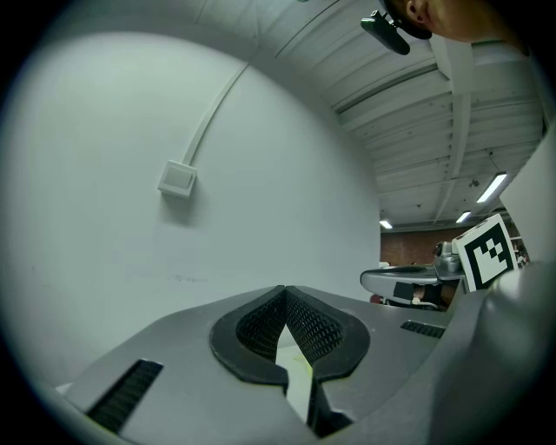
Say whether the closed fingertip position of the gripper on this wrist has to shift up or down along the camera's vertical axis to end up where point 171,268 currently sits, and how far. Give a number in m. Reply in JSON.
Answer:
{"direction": "down", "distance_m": 0.071}

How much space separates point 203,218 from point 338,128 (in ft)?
4.256

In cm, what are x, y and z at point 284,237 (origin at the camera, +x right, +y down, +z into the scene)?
(1.2, 5.9, 52.7)

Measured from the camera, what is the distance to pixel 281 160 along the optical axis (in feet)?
1.800

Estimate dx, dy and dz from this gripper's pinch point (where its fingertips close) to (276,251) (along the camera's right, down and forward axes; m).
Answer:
(-0.026, 0.057, 0.390)

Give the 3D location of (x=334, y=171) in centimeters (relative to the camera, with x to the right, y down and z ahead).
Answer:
(35.7, -35.1, 82.4)

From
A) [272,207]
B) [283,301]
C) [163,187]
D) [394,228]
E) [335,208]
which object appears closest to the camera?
[283,301]

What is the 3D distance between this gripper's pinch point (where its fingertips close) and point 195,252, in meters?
0.337

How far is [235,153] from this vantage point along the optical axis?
0.422 meters

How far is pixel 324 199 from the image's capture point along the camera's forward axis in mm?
720

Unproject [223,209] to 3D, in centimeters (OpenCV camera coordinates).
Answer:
(-18.1, -4.5, 39.1)

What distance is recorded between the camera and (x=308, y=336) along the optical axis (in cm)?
7.1

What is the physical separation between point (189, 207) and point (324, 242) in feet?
2.073

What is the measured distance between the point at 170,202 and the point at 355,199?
1.192m

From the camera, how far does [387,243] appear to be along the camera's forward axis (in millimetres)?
3975

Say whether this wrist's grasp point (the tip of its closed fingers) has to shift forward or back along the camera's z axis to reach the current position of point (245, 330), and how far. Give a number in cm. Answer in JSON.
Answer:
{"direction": "back", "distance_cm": 5.2}

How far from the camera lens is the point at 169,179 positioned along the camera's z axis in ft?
0.868

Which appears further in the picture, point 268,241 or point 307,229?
point 307,229

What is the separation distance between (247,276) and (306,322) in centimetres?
38.5

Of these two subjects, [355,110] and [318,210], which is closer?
[318,210]

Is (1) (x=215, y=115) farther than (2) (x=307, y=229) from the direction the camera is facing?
No

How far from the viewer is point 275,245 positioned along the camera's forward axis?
49.9 cm

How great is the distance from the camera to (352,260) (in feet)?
2.963

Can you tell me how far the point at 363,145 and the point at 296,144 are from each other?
1377 mm

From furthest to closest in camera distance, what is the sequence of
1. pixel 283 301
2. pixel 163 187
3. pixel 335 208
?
pixel 335 208
pixel 163 187
pixel 283 301

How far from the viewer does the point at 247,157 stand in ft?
1.472

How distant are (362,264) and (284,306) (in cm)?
124.1
